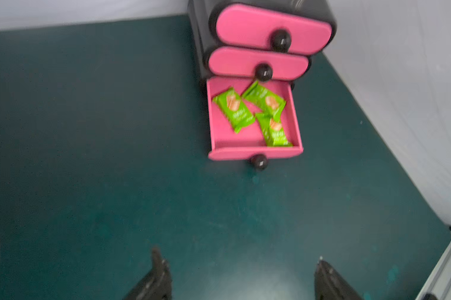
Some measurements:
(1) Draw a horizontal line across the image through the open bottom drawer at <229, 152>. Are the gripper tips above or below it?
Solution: The gripper tips appear below the open bottom drawer at <229, 152> in the image.
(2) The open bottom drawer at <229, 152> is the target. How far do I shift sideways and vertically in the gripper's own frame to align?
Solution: The gripper should go 2.3 centimetres left and 5.2 centimetres down.
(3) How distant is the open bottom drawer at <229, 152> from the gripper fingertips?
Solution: Looks like 24.6 centimetres.
